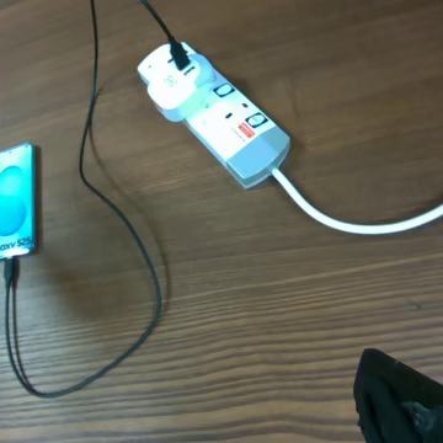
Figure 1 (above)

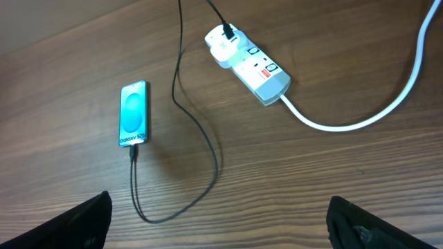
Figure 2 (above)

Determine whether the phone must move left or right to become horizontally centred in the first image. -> Right
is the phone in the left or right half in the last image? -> Left
